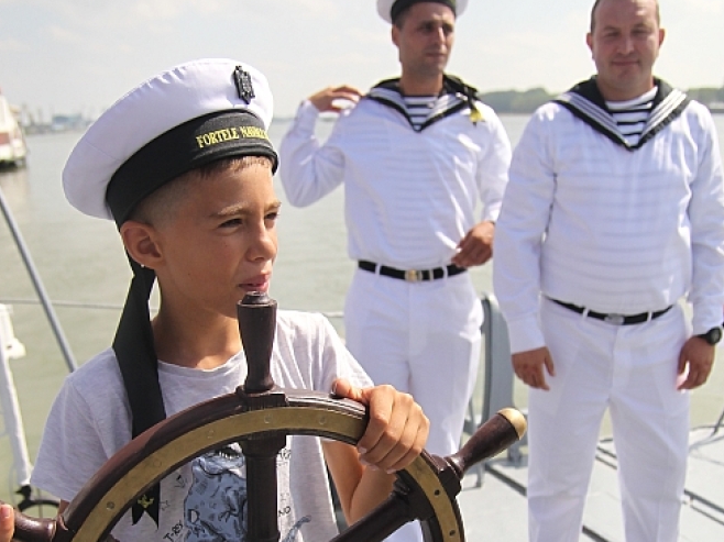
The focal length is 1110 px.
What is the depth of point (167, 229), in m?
1.412
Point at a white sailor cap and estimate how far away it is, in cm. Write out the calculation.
Pixel: (167, 134)
Edge pixels: (64, 189), (267, 81)
Size in pixels = √((267 - 64)² + (189 - 81)²) = 230 px
Actual size ≈ 29.1 cm
Distance = focal length · actual size / size in pixels = 1110 · 29.1 / 230 = 140.4 cm
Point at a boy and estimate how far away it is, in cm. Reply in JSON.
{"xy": [195, 512], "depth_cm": 147.1}
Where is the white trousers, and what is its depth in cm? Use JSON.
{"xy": [416, 364], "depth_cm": 317.4}
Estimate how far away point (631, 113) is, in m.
2.662
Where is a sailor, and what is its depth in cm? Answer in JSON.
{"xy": [613, 302], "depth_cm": 267.4}
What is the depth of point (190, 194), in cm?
138.7
